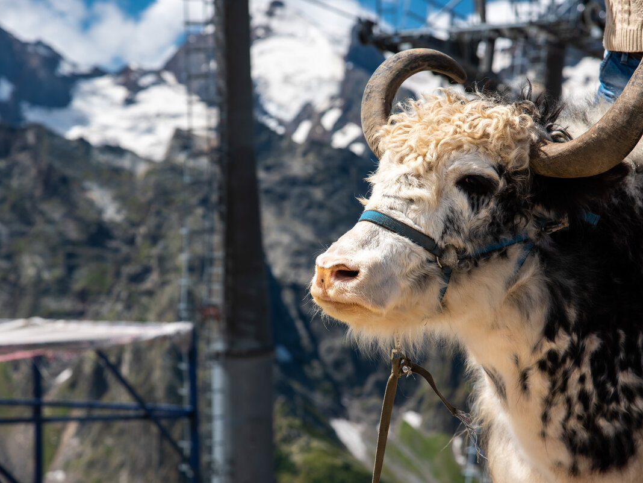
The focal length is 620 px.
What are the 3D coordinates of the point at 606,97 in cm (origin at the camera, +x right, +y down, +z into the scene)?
(151, -76, 329)

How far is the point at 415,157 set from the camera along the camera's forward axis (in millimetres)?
2636

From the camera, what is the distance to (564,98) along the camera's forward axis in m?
3.20

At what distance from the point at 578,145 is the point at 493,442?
60.6 inches

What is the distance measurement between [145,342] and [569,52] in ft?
40.4

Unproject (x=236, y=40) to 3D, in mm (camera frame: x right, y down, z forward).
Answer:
(-1768, -4170, 12856)

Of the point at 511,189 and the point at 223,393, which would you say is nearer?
the point at 511,189

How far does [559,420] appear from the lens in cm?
254

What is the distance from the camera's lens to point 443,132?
104 inches

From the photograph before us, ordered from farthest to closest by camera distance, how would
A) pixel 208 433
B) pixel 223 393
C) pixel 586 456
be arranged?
pixel 208 433
pixel 223 393
pixel 586 456

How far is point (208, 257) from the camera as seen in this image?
14.0m

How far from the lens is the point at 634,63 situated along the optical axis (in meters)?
3.20

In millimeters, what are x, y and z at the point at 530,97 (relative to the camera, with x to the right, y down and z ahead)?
(985, -680, 2925)

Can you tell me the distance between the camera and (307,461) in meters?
78.1

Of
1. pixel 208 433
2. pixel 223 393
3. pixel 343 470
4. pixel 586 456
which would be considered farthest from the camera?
pixel 343 470

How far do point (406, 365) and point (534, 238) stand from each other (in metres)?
0.83

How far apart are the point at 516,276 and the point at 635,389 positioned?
2.05ft

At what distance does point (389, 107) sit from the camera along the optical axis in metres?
3.19

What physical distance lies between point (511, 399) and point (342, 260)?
1.01 meters

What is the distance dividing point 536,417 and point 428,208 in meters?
0.99

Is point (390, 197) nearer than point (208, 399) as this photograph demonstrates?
Yes

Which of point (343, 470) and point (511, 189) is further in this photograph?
point (343, 470)

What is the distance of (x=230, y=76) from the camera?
42.6 feet
